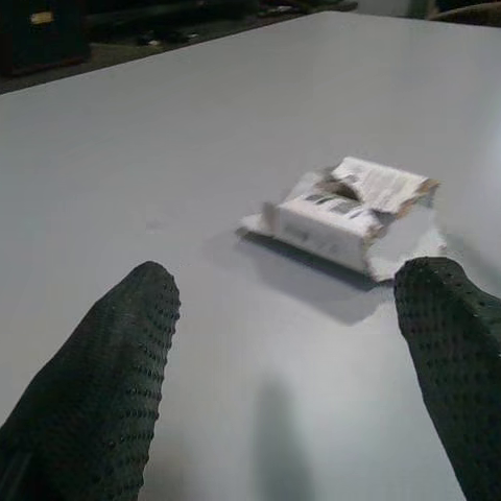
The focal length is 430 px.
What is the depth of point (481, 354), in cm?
6.7
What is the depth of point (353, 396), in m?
0.186
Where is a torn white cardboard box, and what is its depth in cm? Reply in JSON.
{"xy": [361, 214], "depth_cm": 24.9}
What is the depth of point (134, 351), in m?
0.071
